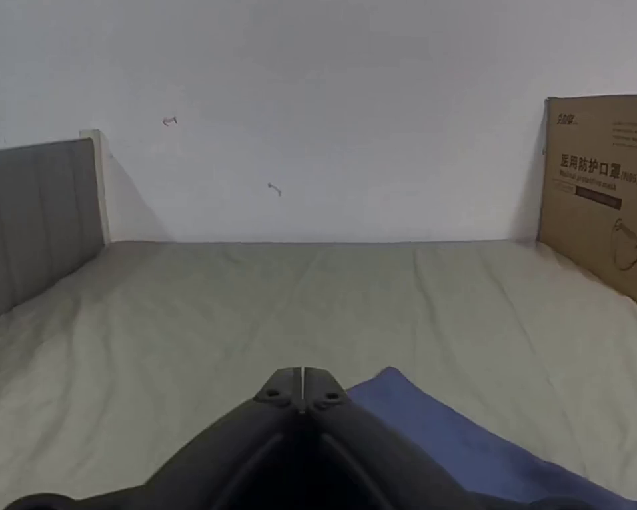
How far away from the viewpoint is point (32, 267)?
763 mm

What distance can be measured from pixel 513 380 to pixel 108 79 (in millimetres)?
1347

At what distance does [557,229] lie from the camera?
109.7 centimetres

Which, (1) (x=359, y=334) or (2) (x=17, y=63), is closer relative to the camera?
(1) (x=359, y=334)

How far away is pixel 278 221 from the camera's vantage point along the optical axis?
1194 millimetres

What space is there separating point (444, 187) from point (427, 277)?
1.271 feet

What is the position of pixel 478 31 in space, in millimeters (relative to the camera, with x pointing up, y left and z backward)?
(689, -514, -984)

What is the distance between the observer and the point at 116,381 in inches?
19.84

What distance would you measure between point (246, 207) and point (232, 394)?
0.76m

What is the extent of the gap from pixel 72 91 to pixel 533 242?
167.6cm

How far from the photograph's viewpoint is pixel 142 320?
0.69 meters

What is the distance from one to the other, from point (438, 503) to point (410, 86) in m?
1.17

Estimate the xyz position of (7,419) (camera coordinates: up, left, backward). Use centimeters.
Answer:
(-24.4, 41.9, -37.6)

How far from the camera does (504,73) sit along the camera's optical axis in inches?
40.56

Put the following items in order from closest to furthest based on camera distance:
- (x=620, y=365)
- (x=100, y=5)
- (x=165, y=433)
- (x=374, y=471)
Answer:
1. (x=374, y=471)
2. (x=165, y=433)
3. (x=620, y=365)
4. (x=100, y=5)

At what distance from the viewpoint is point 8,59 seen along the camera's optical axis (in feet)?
3.18

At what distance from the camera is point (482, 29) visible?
0.98m

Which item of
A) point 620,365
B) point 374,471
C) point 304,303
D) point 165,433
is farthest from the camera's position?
point 304,303

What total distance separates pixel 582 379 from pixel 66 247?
1215 mm

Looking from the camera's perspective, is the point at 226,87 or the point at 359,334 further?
the point at 226,87

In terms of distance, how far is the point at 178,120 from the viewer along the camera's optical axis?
1081 millimetres

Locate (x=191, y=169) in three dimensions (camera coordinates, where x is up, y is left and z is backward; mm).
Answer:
(268, 403, -1134)

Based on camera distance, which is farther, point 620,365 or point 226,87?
point 226,87
